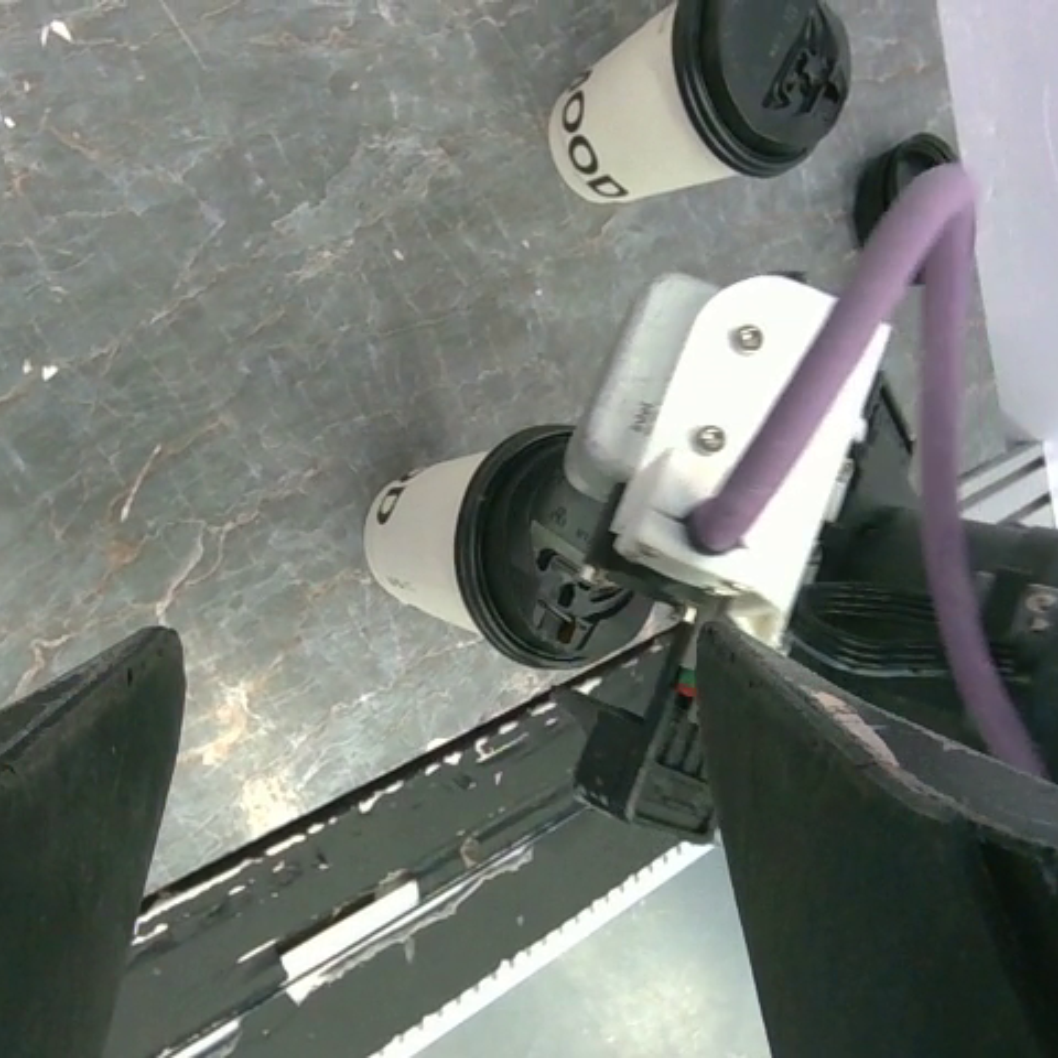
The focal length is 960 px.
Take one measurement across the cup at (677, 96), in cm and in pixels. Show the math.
Real size ≈ 13.6 cm
Edge pixels: (549, 119), (849, 66)
Size in pixels = √((849 − 549)² + (119 − 66)²) = 305 px
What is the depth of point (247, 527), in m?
0.400
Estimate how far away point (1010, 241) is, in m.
0.695
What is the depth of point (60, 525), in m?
0.362
